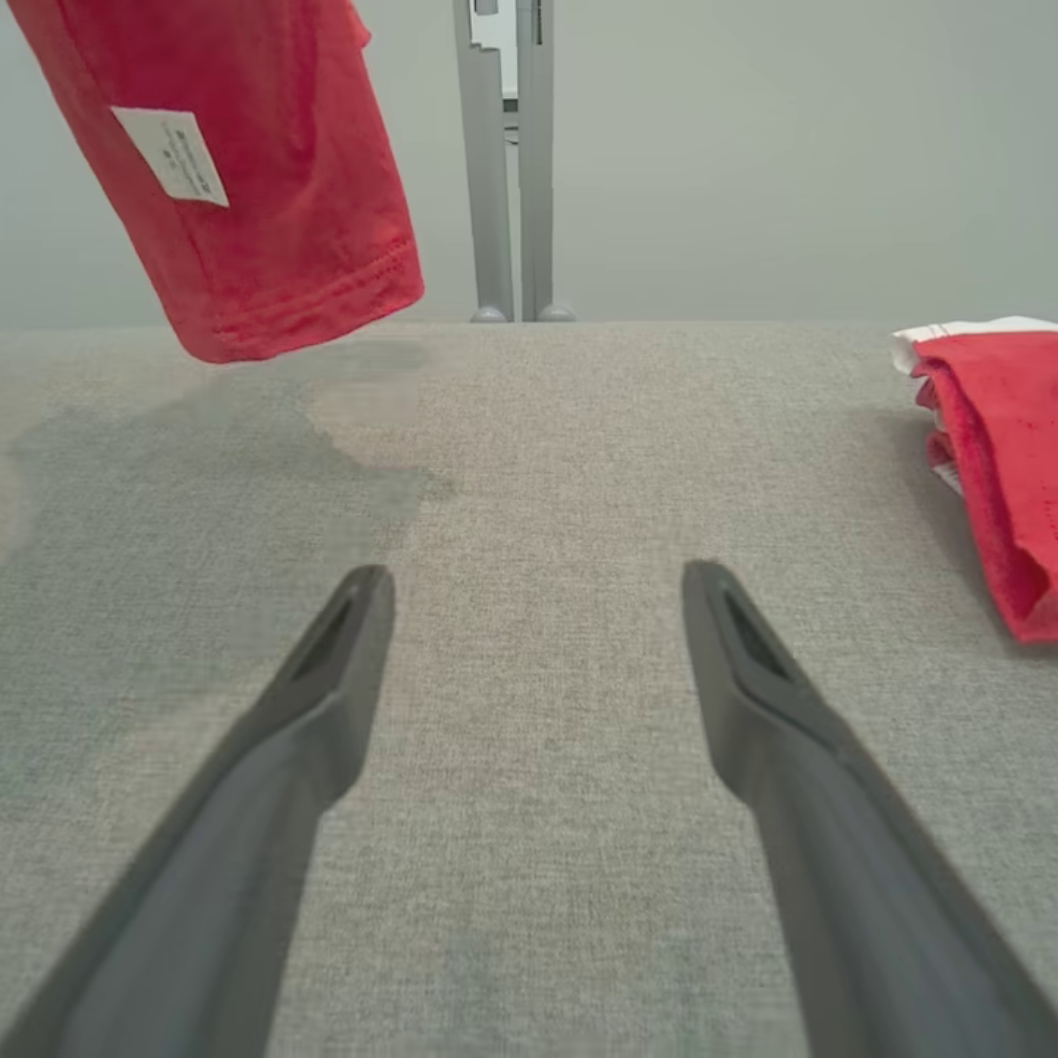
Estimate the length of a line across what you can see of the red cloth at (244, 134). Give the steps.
Actual span ≈ 8.8 cm
Edges: (110, 201), (366, 75)
Apparent span = √((366 - 110)² + (201 - 75)²) = 285 px
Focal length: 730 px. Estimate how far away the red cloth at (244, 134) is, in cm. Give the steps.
Depth = focal length · actual span / apparent span = 730 · 8.8 / 285 = 22.5 cm
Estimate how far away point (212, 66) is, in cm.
19.4
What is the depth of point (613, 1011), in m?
0.160
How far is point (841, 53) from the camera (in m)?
0.585
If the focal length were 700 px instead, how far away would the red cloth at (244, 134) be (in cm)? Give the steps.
Depth = focal length · actual span / apparent span = 700 · 8.8 / 285 = 21.6 cm
